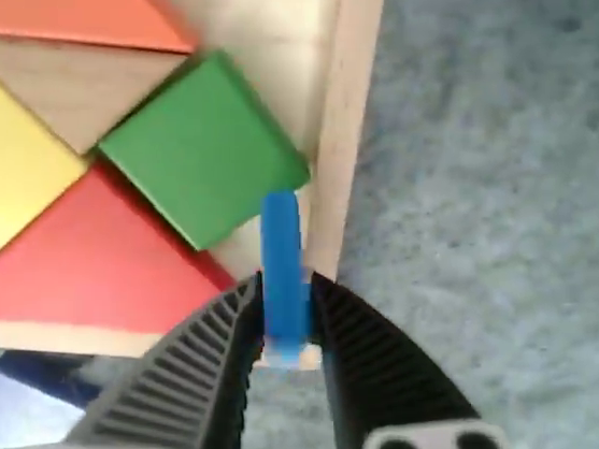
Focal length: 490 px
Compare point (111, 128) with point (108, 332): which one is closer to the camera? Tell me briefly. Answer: Point (111, 128) is closest.
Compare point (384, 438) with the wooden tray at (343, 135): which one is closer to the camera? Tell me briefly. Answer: Point (384, 438) is closest.
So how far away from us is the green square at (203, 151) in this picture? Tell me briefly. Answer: The green square at (203, 151) sits about 10.9 centimeters away.
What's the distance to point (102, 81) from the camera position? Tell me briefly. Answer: It's roughly 10.4 centimeters from the lens.
